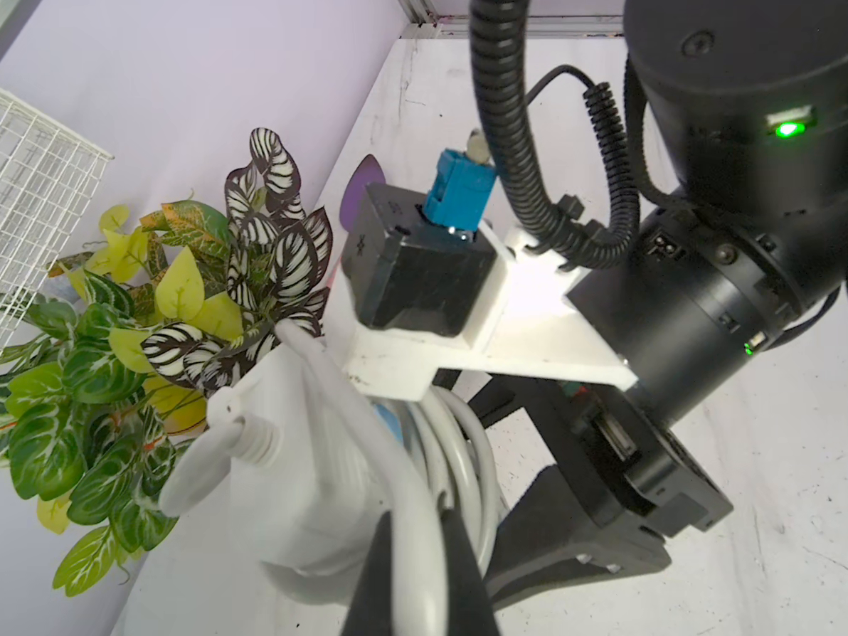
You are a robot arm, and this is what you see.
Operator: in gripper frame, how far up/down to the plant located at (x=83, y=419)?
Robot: down by 14.5cm
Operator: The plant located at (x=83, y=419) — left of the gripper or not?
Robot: yes
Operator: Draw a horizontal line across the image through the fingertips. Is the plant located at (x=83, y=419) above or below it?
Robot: above
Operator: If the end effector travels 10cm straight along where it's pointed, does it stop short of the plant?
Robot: yes
